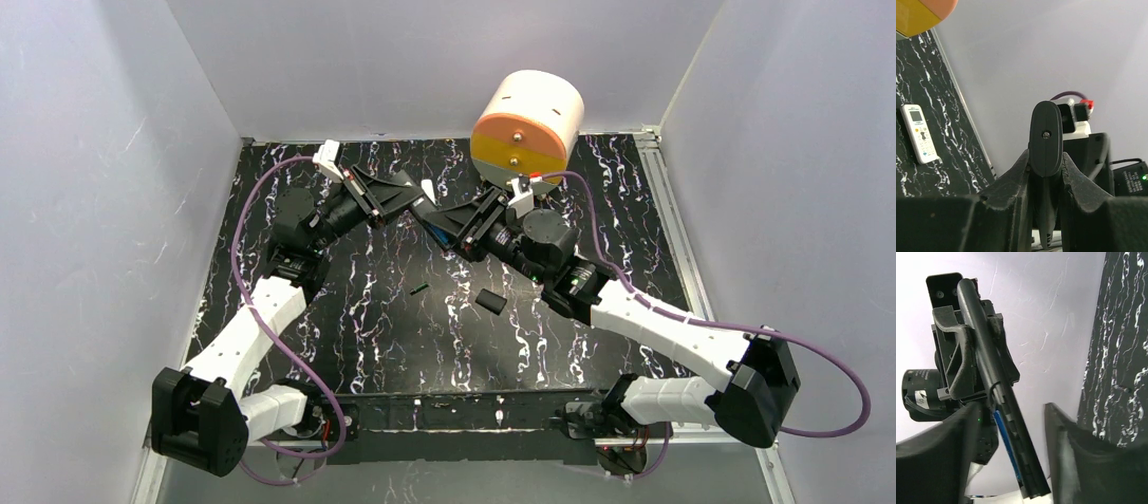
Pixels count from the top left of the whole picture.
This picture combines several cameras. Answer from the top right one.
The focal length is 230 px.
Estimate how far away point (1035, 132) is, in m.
0.103
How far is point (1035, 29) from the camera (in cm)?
72.9
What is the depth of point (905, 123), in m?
0.477
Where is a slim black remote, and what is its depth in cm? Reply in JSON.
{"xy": [1045, 136], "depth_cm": 10.2}
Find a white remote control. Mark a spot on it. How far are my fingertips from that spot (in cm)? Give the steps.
Where the fingertips would meet: pixel (1046, 154), depth ≈ 14.9 cm
White remote control: pixel (919, 134), depth ≈ 49.4 cm
Ahead = object depth - fingertip depth = 49.4 - 14.9 = 34.5 cm
Right of the fingertips ≈ -28.0 cm
Down from the fingertips ≈ -0.2 cm
Distance = √(ahead² + right² + down²) = √(34.5² + (-28.0)² + (-0.2)²) = 44.4 cm
